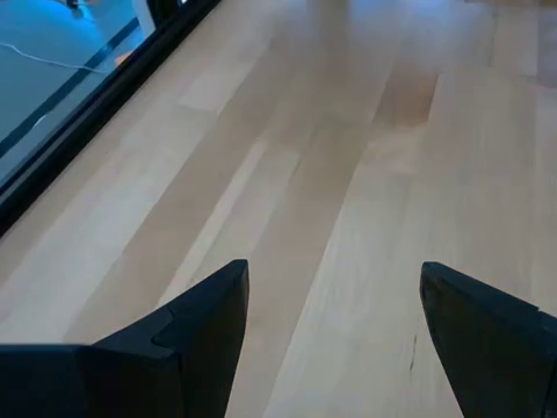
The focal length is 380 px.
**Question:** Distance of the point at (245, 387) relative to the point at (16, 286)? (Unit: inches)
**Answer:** It's about 7.2 in.

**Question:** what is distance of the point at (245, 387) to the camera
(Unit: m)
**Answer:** 0.225 m.

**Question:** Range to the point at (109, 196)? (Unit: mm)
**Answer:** The depth is 316 mm.

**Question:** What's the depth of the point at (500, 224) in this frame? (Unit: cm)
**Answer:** I'd say 27.7 cm.

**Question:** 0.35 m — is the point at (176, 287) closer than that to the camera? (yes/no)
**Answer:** Yes

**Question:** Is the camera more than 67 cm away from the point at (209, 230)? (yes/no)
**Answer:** No

